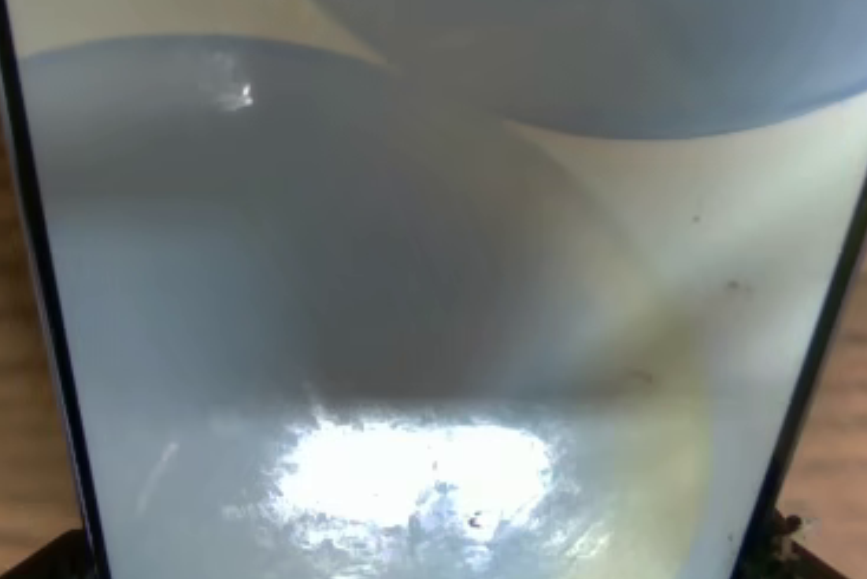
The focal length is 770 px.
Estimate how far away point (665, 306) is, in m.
0.071
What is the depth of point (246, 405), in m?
0.077
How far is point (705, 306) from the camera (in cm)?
7.1
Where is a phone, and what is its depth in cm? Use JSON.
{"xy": [452, 126], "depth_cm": 6.6}
